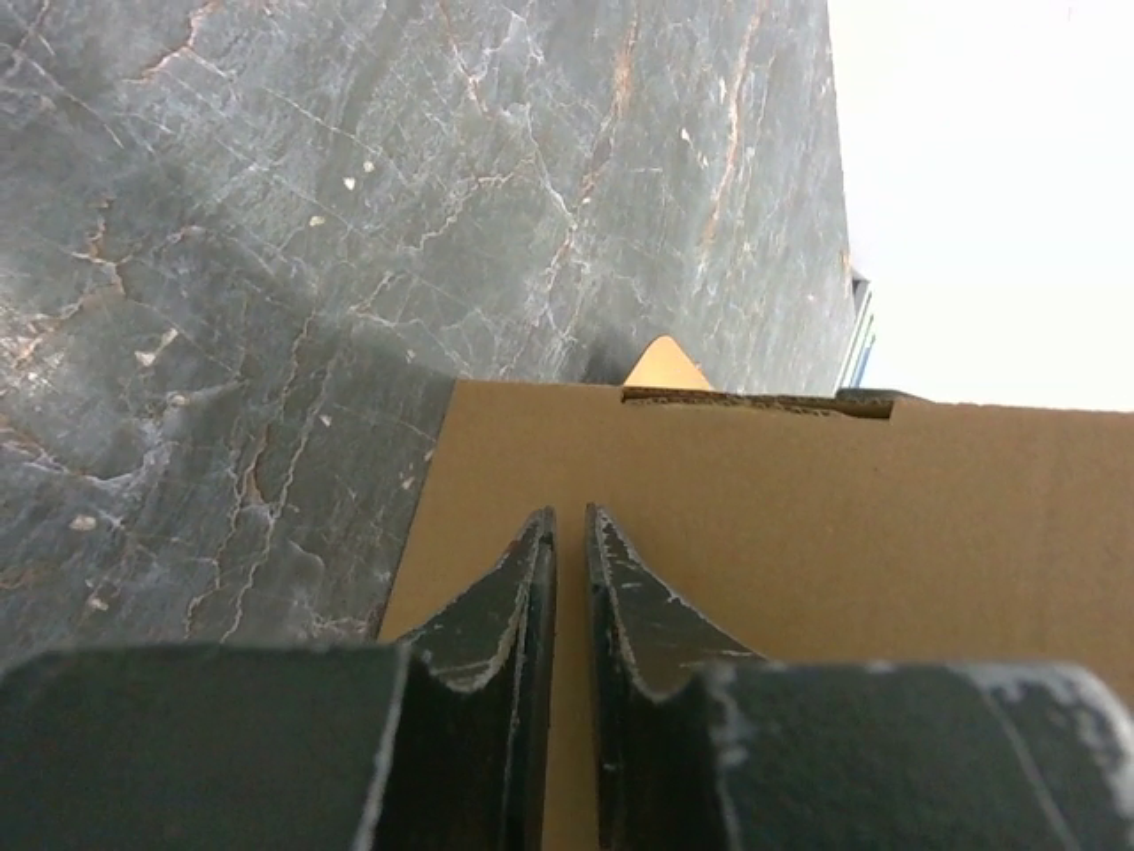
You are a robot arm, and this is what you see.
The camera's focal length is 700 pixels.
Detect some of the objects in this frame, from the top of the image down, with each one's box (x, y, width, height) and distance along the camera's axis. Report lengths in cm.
light wooden object: [624, 335, 90, 55]; 30.5 cm
brown cardboard box: [383, 383, 751, 468]; 13.8 cm

